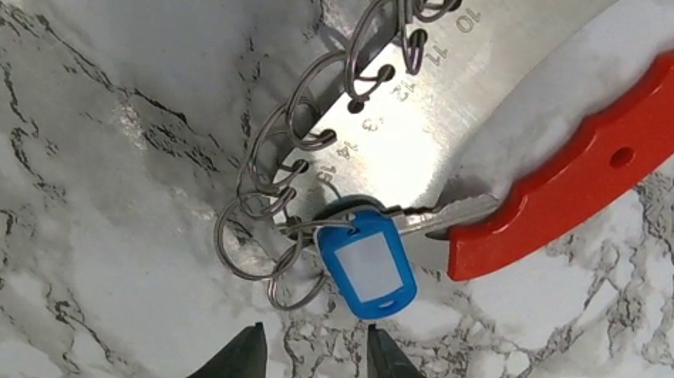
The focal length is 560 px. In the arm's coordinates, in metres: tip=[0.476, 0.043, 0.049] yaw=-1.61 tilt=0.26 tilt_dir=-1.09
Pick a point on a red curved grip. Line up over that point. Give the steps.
Red curved grip: pixel (622, 142)
Going straight down, the gripper lands at: (298, 273)
Offset right in the picture: about 0.089 m
Offset up in the picture: about 0.039 m
Picture right, in the arm's axes = (cos(yaw), sin(yaw)) = (cos(-1.61), sin(-1.61)) = (-0.039, -0.999)
Picture up, in the arm's axes = (-sin(yaw), cos(yaw)) = (0.999, -0.039)
Move = offset right * picture right + offset up * picture up = 0.089 * (-0.039, -0.999) + 0.039 * (0.999, -0.039) = (0.035, -0.090) m
Target = tip + move = (0.476, 0.043) + (0.035, -0.090) = (0.511, -0.047) m
Distance to move = sqrt(0.035^2 + (-0.090)^2) = 0.097 m
Already lined up (within 0.02 m)? 0.097 >= 0.02, so no
